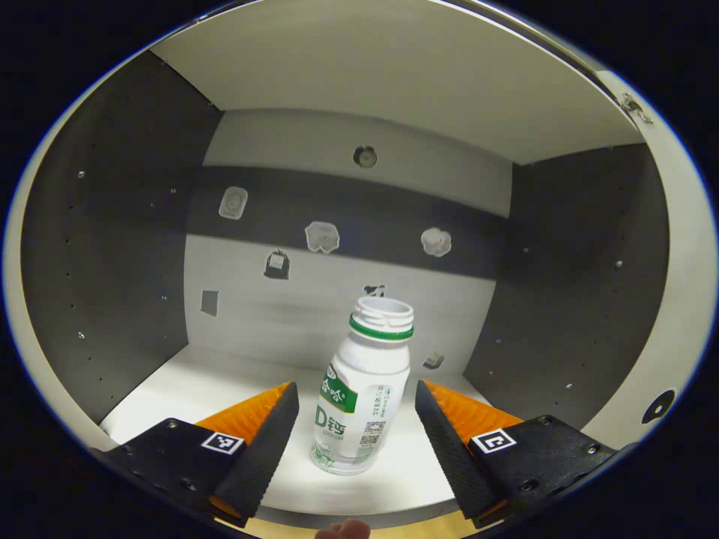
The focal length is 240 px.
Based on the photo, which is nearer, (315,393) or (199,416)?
(199,416)

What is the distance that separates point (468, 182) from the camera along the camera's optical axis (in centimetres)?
31.6

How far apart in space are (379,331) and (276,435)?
0.085 metres

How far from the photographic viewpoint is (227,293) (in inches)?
12.08

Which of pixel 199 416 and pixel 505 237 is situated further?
pixel 505 237

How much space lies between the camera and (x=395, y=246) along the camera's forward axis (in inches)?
12.67

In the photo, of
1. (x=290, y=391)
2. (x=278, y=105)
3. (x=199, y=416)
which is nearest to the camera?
(x=290, y=391)

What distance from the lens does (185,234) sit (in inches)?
11.08

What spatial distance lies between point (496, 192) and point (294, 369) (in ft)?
1.488

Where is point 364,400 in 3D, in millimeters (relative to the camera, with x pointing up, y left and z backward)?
(-85, -3, -118)

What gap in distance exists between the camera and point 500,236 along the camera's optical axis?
1.106 feet

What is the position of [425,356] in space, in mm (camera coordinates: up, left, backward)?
(-164, -109, -363)

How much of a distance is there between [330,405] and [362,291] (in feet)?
0.688

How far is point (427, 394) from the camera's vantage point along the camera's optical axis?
0.409 ft

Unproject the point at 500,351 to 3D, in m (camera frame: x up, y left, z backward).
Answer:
(-0.141, -0.217, -0.301)

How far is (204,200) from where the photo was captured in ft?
0.914

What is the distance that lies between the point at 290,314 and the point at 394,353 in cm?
23.3

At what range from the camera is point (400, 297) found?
0.336 m

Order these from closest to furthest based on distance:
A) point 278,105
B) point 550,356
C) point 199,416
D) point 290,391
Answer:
point 290,391 < point 199,416 < point 550,356 < point 278,105

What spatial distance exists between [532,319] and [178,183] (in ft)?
1.683

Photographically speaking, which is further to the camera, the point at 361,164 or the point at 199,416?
the point at 361,164

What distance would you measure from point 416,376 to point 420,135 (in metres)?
0.443

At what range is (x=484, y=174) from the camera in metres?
0.316
